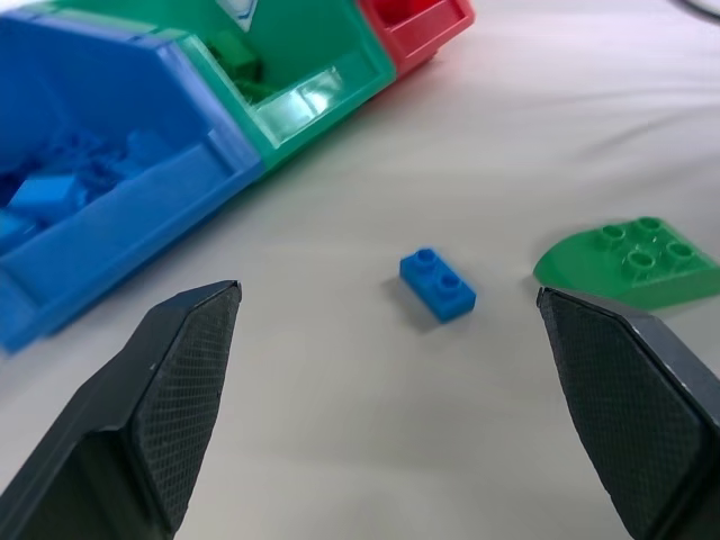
What's the real length of the blue block at (x=439, y=286), longest dimension in millimetres? Leave out the unit. 30
Before the grasp: does the blue block at (x=439, y=286) fit within a 30 mm grip aperture? (yes/no) yes
